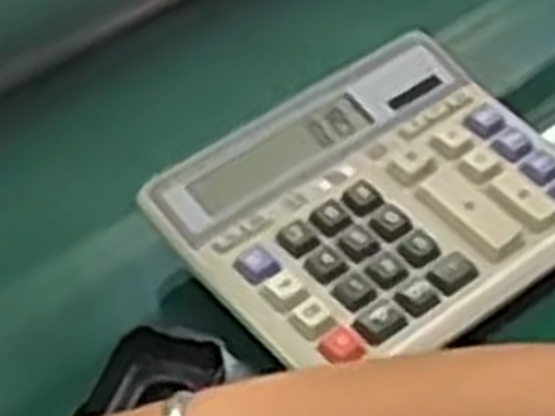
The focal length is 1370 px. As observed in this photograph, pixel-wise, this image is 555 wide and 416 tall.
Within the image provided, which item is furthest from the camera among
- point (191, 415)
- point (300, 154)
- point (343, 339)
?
point (300, 154)

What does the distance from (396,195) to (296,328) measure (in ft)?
0.309

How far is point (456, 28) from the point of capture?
127.7 centimetres

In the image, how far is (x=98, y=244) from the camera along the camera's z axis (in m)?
1.002

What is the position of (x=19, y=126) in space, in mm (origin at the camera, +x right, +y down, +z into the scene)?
(-174, -55, 931)

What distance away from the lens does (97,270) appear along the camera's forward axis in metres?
1.018

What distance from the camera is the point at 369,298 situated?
2.028 ft

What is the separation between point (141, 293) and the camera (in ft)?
3.405

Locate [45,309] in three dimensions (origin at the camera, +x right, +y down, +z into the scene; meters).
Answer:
(-0.176, 0.077, 1.038)

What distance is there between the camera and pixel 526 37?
1.296 meters

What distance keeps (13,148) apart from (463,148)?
1.221 ft

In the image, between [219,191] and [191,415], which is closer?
[191,415]

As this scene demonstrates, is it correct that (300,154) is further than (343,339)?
Yes

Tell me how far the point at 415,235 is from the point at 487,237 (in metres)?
0.034

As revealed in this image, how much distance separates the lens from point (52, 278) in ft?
3.349

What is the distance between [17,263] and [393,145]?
0.418m

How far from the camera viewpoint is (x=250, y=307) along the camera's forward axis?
0.618 metres

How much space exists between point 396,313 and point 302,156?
0.345ft

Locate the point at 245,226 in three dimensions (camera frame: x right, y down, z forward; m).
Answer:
(-0.015, 0.009, 0.642)

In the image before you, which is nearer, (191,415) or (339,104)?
(191,415)

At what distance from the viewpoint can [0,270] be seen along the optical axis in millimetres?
1008

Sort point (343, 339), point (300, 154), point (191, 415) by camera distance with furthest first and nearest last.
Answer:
point (300, 154), point (343, 339), point (191, 415)
